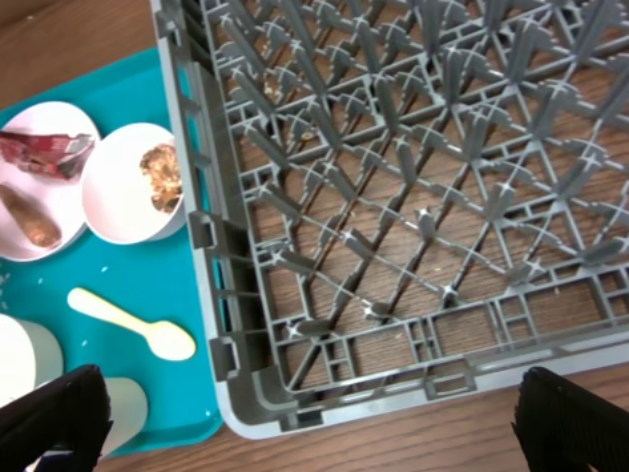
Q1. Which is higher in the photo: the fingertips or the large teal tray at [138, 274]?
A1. the large teal tray at [138, 274]

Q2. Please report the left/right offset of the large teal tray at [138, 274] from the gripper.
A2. left 181 millimetres

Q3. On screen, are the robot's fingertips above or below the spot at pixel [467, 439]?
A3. above

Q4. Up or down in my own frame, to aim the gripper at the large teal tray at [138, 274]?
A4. down

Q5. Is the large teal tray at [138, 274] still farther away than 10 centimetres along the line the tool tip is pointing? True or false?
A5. true

